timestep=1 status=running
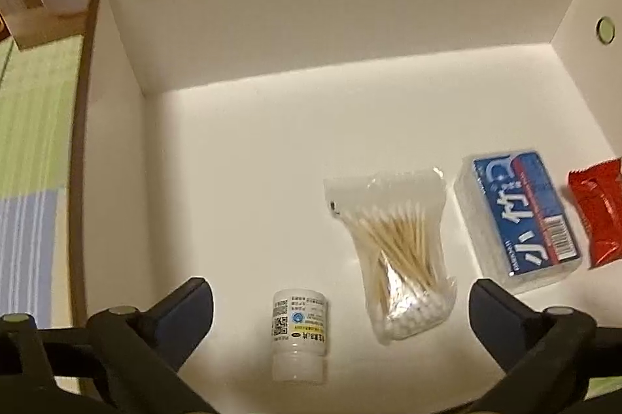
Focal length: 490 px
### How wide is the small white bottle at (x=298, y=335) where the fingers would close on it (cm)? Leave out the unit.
2.8

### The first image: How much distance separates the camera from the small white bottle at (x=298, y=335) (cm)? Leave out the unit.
22.9

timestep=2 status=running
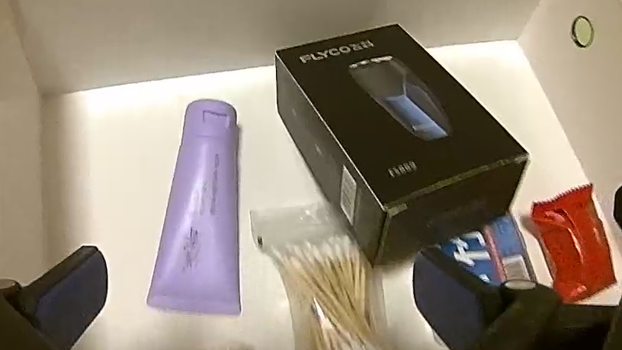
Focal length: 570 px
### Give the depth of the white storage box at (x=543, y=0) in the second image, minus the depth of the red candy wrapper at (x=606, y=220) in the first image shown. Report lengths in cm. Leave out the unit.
7.4

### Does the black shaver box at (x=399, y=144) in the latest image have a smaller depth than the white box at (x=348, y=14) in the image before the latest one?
yes

